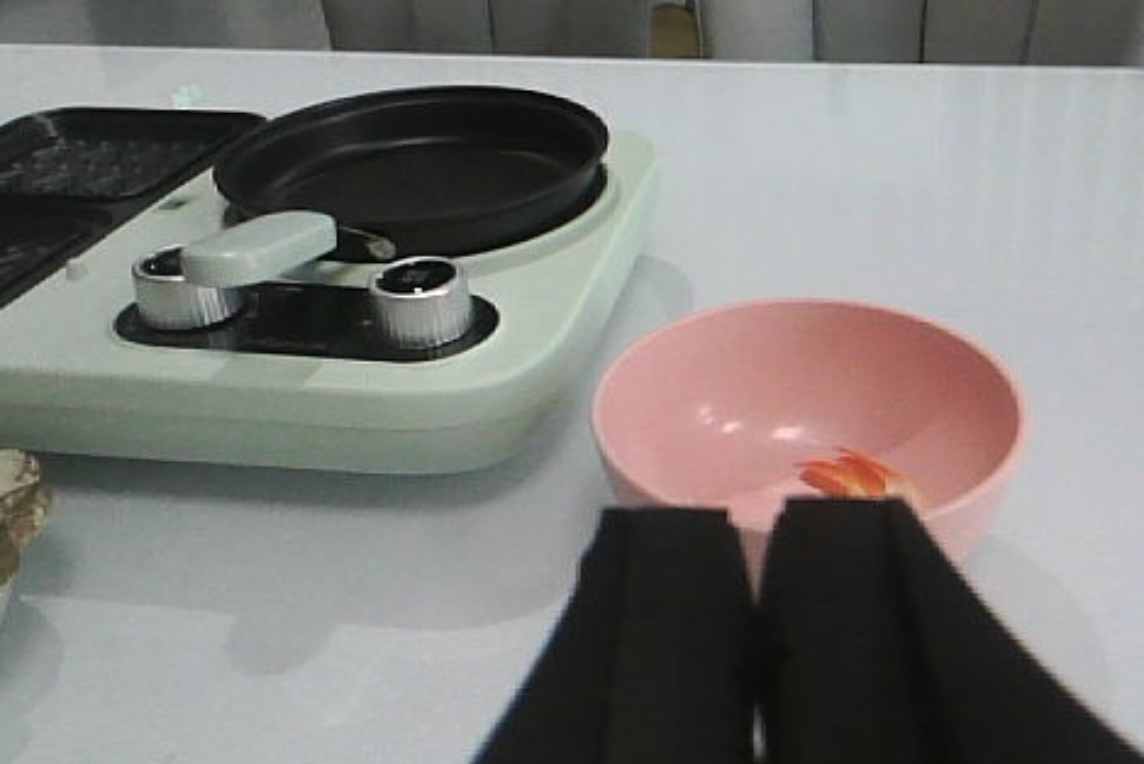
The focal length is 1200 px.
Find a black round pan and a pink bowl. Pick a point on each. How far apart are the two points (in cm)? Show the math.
Black round pan: at (454, 169), depth ~ 55.8 cm
Pink bowl: at (737, 391), depth ~ 42.1 cm
Gap in the image plane ~ 15.8 cm
Depth gap = 55.8 - 42.1 = 13.7 cm
Straight-line distance = sqrt(gap in the image plane**2 + depth gap**2) = sqrt(15.8**2 + 13.7**2) = 20.9 cm
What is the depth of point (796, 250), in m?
0.608
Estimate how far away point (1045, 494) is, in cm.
42.1
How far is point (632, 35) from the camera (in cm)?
171.9
